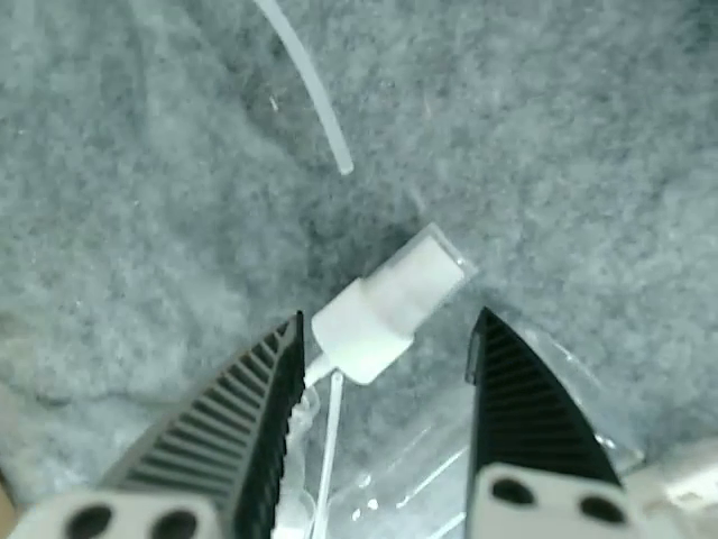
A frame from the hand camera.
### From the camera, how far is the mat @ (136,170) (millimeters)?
146 millimeters.

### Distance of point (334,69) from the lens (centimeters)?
13.1 centimeters.

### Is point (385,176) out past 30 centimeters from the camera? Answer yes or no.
No.

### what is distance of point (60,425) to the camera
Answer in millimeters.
180 millimeters.

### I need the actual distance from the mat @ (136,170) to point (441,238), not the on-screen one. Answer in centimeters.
9.0 centimeters.

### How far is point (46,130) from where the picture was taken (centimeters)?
14.6 centimeters.

